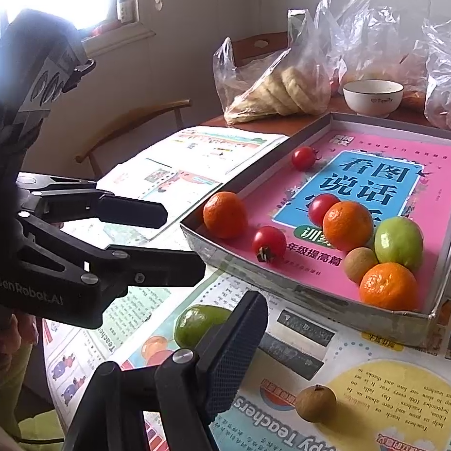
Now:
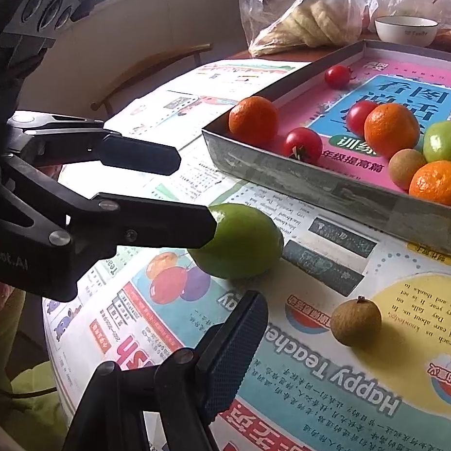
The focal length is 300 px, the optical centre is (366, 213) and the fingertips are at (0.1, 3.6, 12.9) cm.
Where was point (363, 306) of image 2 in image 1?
[320, 393]
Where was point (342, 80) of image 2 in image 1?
[308, 162]
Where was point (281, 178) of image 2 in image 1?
[250, 275]
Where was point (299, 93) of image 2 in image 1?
[267, 177]
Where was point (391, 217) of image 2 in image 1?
[344, 314]
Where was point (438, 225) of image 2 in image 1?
[383, 322]
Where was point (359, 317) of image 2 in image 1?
[316, 402]
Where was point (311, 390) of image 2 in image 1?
out of view
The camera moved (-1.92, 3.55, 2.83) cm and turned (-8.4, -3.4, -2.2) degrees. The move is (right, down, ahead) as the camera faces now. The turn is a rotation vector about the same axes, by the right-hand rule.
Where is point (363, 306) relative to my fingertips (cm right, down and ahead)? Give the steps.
Same point in image 1: (320, 393)
Lens distortion: too large to triangulate
Depth ≈ 13.0 cm
Right of the camera ≈ -0.1 cm
Down from the camera ≈ 4.2 cm
From the fingertips = (right, down, depth) − fingertips = (-0.1, 4.2, 13.0) − (0.1, 3.6, 12.9) = (-0.2, 0.6, 0.1) cm
Between the fingers? yes
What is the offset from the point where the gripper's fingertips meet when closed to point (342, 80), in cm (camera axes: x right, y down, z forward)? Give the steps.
Same point in image 1: (308, 162)
Lens distortion: too large to triangulate
Depth ≈ 31.3 cm
Right of the camera ≈ -2.6 cm
Down from the camera ≈ -15.0 cm
From the fingertips = (right, down, depth) − fingertips = (-2.6, -15.0, 31.3) − (0.1, 3.6, 12.9) = (-2.7, -18.6, 18.4) cm
Between the fingers? no
